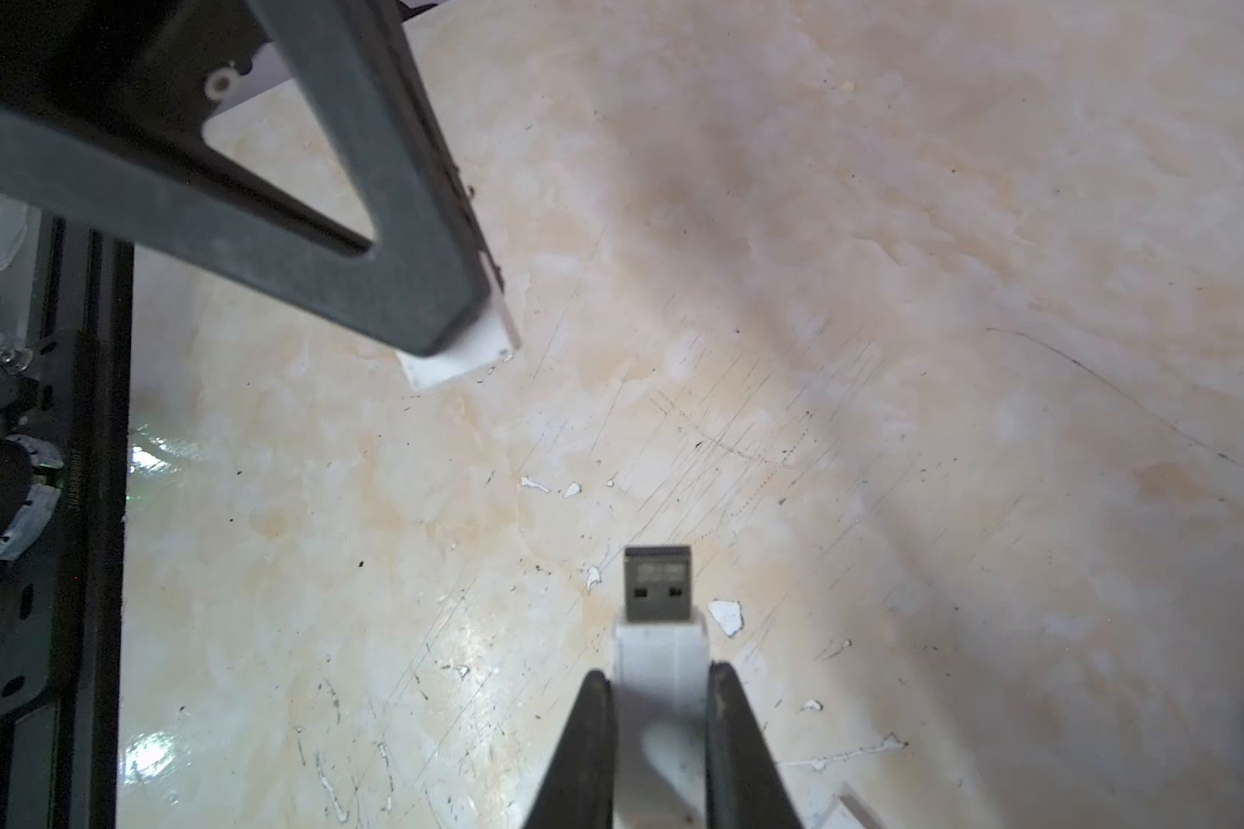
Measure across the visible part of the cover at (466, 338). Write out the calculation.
True size ≈ 1.9 cm
Edges: (423, 389), (504, 295)
Size in the image = √((504 - 423)² + (389 - 295)²) = 124 px
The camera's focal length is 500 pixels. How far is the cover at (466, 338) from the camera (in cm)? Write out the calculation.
Depth = focal length × true size / size in the image = 500 × 1.9 / 124 = 7.7 cm
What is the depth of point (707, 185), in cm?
26.7
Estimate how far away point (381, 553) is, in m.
0.23
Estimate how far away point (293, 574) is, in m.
0.23
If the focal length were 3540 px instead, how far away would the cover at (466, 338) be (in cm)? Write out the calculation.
Depth = focal length × true size / size in the image = 3540 × 1.9 / 124 = 54.2 cm
